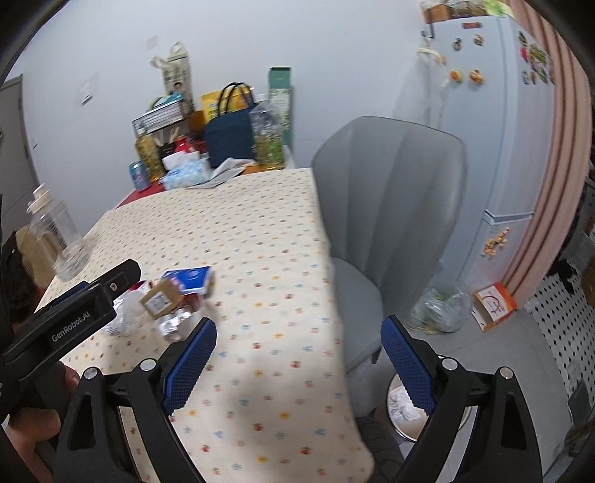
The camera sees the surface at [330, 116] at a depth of 35.7 inches.
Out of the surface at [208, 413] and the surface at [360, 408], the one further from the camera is the surface at [360, 408].
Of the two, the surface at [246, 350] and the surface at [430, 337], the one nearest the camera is the surface at [246, 350].
